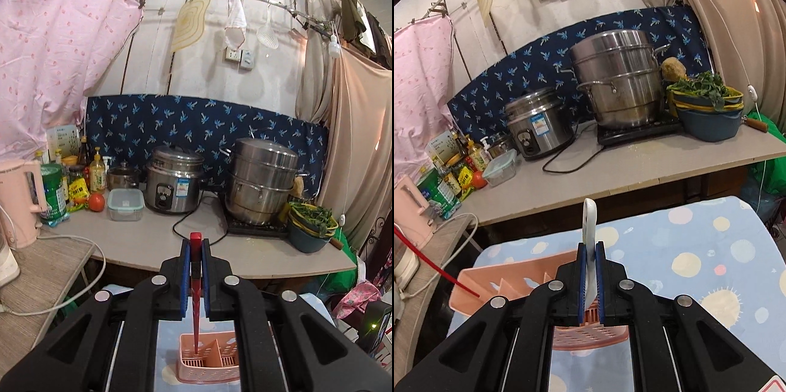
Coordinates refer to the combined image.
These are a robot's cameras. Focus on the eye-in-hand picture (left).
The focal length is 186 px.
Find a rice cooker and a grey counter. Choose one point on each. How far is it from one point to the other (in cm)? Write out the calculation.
Rice cooker: pixel (174, 187), depth ≈ 72.8 cm
Grey counter: pixel (141, 238), depth ≈ 60.6 cm
Gap across the image ≈ 20.8 cm
Depth gap = 72.8 - 60.6 = 12.2 cm
Straight-line distance = √(gap across the image² + depth gap²) = √(20.8² + 12.2²) = 24.1 cm
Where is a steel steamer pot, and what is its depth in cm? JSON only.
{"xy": [261, 187], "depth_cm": 64.3}
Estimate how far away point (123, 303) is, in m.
0.06
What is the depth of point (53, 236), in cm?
44.7
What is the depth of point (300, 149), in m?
0.94
